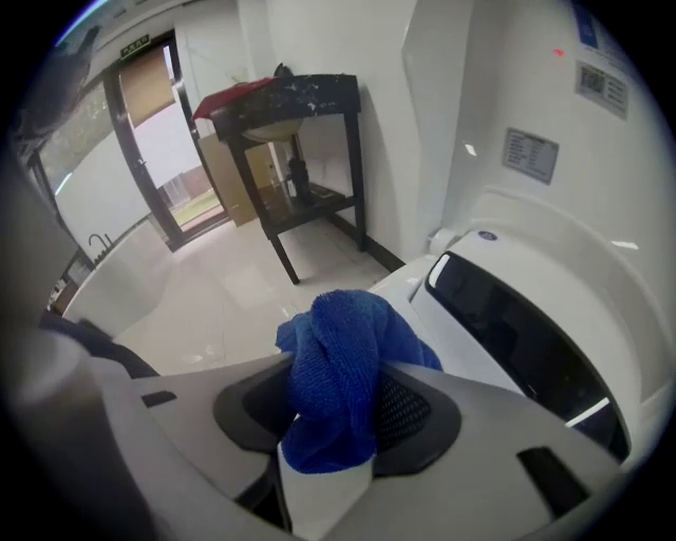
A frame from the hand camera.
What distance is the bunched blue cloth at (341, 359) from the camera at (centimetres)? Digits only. 8.0
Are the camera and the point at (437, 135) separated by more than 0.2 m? Yep.
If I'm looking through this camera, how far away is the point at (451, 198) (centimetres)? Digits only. 48.7
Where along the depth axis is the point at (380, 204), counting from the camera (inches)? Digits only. 29.5
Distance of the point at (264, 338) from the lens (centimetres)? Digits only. 80.6
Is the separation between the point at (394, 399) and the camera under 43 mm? Nope.
